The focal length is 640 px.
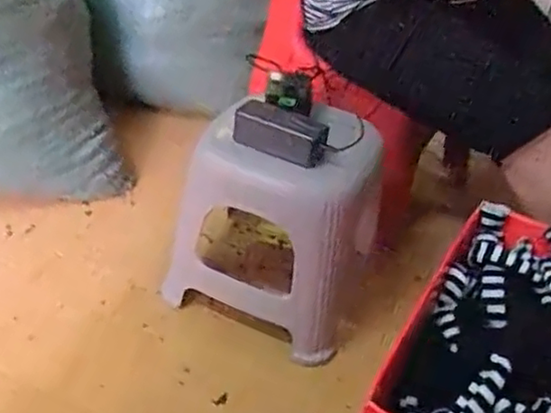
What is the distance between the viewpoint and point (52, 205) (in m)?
1.288

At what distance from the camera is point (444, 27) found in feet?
3.620

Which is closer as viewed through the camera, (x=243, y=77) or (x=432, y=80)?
(x=432, y=80)

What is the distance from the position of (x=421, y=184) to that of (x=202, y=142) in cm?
53.9

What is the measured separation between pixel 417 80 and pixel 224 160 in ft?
1.400

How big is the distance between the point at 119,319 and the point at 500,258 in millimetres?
634

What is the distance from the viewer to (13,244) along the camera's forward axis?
123.5 centimetres

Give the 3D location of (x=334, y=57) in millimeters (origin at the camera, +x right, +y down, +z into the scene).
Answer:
(115, -294, 1272)

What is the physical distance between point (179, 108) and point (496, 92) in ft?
2.762

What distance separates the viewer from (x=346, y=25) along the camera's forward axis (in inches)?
47.19

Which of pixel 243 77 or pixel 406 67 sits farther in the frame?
pixel 243 77

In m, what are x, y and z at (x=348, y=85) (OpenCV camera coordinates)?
(0.139, -0.232, 1.233)

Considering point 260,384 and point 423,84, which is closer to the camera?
point 260,384

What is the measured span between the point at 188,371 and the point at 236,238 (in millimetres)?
364

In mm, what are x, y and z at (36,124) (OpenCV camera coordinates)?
(-475, -162, 1261)

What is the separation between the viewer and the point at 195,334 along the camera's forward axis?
106.0 cm

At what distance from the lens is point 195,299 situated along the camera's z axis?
1.090m

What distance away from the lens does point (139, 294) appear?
44.42 inches

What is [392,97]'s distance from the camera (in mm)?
1208

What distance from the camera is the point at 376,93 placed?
1.221 meters

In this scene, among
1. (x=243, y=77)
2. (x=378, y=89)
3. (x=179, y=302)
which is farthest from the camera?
(x=243, y=77)

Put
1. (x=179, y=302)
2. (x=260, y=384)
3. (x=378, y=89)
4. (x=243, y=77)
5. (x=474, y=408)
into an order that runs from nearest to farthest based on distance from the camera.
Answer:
(x=474, y=408) < (x=260, y=384) < (x=179, y=302) < (x=378, y=89) < (x=243, y=77)

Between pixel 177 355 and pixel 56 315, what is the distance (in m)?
0.229
